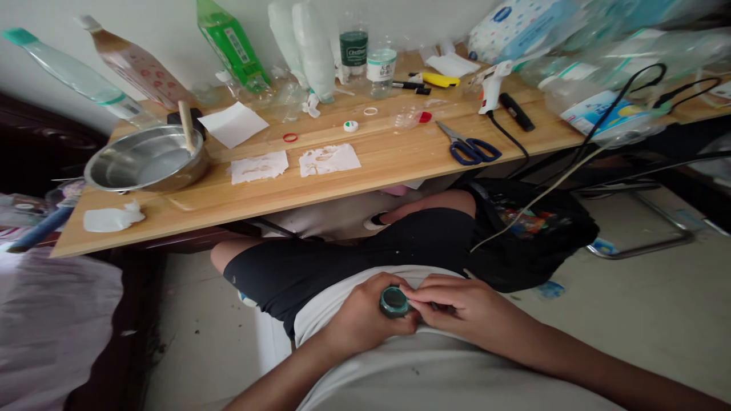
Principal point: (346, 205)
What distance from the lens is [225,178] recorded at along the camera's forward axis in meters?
0.36

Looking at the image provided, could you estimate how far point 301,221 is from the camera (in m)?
1.05

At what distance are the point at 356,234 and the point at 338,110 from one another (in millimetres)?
763

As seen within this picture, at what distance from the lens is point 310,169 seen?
35.1 cm

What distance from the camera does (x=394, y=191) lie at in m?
0.96

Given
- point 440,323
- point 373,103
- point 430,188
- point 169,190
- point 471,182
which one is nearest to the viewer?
point 440,323

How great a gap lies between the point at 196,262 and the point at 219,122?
99.9 cm

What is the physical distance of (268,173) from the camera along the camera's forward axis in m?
0.35

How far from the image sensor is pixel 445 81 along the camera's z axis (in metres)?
0.43

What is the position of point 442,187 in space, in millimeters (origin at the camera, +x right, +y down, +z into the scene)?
(548, -137, 1031)

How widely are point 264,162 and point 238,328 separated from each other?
1043mm

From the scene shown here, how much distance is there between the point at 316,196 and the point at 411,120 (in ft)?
0.99

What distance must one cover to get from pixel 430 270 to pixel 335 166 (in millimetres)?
308

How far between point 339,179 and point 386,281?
229mm

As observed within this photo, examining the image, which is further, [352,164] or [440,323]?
[352,164]

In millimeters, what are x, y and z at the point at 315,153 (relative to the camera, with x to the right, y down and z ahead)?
(-64, -139, 370)

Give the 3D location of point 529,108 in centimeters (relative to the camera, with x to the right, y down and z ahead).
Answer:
(40.4, -28.5, 40.2)

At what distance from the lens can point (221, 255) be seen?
1.670 ft

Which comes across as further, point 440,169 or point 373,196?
point 373,196

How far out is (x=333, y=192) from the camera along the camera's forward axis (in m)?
0.33

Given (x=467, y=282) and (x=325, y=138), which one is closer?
(x=467, y=282)

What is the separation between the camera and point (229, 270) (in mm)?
463

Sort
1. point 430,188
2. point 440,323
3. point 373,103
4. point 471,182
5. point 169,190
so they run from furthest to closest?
point 430,188, point 471,182, point 373,103, point 169,190, point 440,323
